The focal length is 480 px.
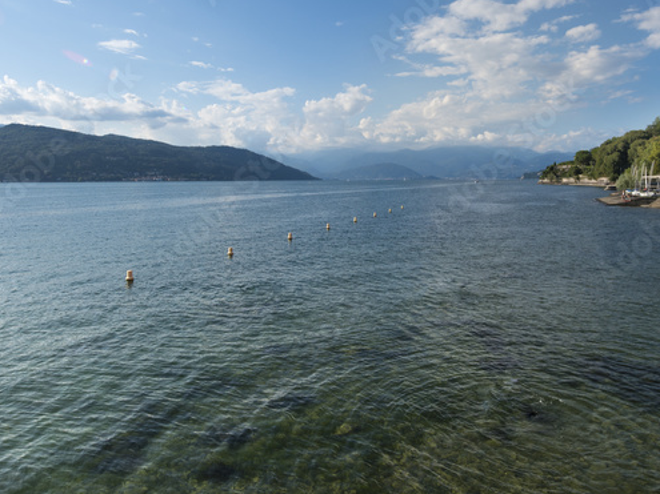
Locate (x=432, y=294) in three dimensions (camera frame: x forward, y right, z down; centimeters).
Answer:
(2672, 580, 252)

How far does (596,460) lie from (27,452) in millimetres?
13288

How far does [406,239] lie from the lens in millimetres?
51112

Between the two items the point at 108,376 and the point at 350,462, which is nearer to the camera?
the point at 350,462

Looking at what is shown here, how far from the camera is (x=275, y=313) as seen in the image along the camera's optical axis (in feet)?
77.7

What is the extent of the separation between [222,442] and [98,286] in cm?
2092

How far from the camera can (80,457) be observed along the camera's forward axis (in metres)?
12.3

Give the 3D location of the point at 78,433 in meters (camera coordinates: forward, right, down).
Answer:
(13.41, -6.39, 4.69)

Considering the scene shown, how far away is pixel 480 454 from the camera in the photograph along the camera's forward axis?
38.1ft

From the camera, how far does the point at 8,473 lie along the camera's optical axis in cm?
1178

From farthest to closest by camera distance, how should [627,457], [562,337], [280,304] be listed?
[280,304] > [562,337] > [627,457]

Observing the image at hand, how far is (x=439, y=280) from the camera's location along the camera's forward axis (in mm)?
30486

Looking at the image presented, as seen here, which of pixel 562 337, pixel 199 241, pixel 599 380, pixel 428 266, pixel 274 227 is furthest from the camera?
pixel 274 227

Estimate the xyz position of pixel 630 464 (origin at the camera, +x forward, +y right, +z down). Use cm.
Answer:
(1090, 670, 475)

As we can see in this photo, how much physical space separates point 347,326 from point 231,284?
37.0 feet

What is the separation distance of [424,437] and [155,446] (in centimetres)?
661

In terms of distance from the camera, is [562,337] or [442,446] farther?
[562,337]

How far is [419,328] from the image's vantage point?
20.9 meters

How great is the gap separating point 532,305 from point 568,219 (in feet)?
176

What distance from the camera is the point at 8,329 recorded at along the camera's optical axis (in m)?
22.2

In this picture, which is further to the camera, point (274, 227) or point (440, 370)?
point (274, 227)

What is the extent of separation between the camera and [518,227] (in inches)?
2406

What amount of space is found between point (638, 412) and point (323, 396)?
8.69 metres
